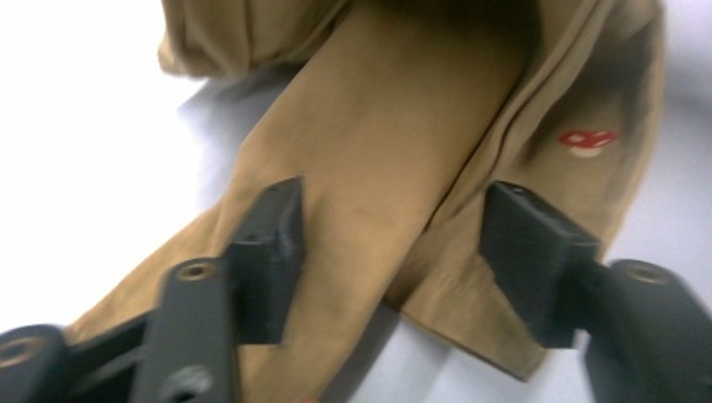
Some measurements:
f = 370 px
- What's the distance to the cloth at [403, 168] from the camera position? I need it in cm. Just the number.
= 13.6
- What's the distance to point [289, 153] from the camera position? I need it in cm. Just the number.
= 13.0
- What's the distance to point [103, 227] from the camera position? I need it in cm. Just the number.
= 13.8
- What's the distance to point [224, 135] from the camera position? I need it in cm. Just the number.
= 16.8
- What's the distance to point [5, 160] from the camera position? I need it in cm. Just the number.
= 14.9
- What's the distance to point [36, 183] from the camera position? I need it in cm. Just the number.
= 14.5
